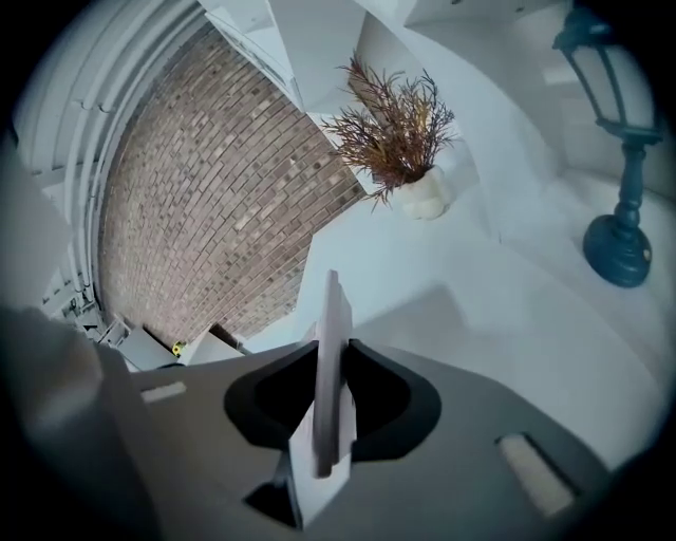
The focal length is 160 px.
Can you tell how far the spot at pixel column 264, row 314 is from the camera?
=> 50.1 inches.
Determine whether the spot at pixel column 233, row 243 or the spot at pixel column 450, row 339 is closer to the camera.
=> The spot at pixel column 450, row 339.
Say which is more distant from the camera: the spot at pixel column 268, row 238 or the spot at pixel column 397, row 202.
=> The spot at pixel column 268, row 238.
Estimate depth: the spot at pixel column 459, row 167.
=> 12.6 inches.
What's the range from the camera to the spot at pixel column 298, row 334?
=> 11.6 inches.
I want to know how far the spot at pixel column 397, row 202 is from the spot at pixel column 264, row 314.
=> 51.7 inches.
